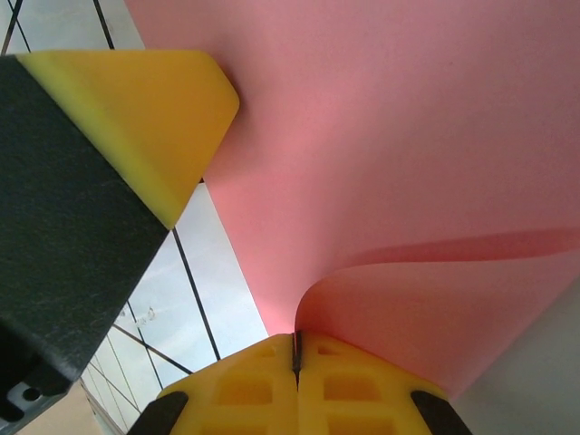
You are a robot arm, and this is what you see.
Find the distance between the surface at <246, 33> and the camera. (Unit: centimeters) 8.0 cm
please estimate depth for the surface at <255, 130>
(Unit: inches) 3.5 in
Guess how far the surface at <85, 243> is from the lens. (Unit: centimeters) 6.2 cm
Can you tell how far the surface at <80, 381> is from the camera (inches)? 23.9 in
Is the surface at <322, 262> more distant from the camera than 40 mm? yes
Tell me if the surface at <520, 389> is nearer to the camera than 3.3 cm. no
